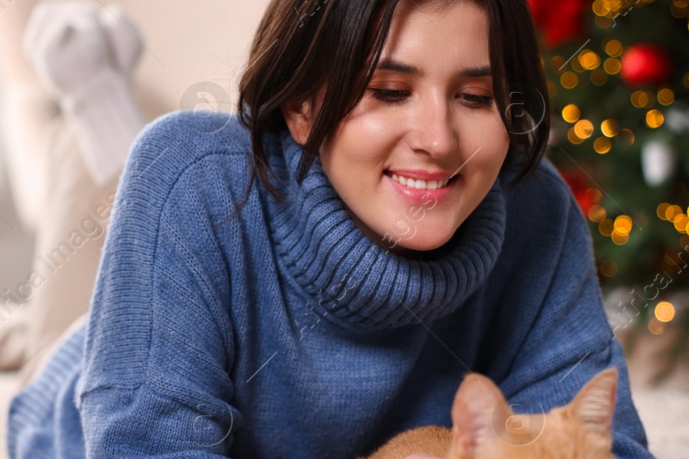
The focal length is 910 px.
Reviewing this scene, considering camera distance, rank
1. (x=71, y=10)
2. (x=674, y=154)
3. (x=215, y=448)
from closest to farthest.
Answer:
1. (x=215, y=448)
2. (x=71, y=10)
3. (x=674, y=154)

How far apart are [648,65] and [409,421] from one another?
1.50m

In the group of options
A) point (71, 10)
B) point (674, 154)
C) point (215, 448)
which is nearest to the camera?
point (215, 448)

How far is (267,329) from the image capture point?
1023 millimetres

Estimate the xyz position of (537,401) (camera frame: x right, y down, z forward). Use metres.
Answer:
(0.22, 0.20, 1.04)

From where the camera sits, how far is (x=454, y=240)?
3.37ft

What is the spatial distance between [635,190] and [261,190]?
5.03ft

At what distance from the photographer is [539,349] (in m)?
1.09

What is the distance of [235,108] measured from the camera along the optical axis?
3.56 feet

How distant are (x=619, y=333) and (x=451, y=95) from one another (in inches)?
69.3

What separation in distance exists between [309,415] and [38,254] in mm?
1244

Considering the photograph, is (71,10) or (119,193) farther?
(71,10)

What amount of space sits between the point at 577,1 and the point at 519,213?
56.7 inches

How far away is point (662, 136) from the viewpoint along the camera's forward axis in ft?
7.25

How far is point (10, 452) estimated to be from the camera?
4.29ft

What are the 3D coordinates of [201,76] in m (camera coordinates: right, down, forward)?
(-0.36, -0.38, 2.30)

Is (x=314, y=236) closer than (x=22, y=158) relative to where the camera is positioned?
Yes

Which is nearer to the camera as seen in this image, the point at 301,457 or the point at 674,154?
the point at 301,457

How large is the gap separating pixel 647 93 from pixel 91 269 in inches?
58.4

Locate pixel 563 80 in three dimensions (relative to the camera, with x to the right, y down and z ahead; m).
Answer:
(0.59, -0.40, 2.47)

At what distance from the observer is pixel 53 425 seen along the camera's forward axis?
129 cm

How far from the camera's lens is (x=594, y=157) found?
2.51 meters

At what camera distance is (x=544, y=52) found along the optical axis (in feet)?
8.18
